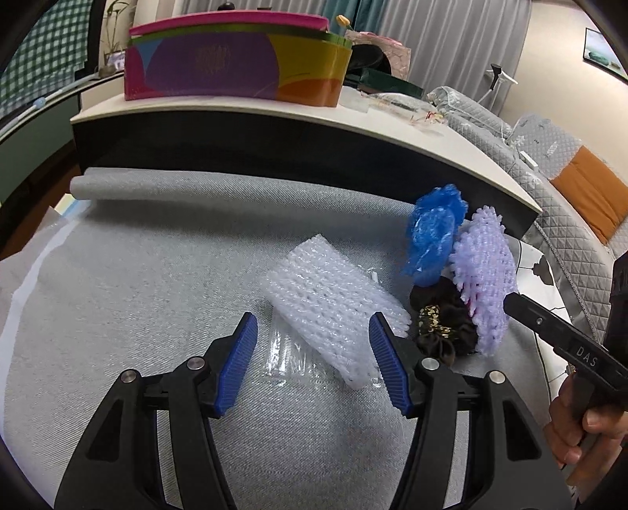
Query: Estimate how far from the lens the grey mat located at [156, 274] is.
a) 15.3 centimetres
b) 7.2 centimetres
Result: a
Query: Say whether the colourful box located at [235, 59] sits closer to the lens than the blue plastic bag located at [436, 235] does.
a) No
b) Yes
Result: a
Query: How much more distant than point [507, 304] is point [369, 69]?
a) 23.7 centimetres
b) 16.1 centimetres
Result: a
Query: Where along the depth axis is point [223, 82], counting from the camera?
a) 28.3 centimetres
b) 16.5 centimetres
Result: b
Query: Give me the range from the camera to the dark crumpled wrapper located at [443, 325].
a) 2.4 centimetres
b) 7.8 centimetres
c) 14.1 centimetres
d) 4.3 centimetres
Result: c
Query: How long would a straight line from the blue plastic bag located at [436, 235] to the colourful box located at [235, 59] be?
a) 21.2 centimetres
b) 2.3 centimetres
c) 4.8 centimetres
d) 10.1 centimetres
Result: a
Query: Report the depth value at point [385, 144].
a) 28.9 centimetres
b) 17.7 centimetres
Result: b
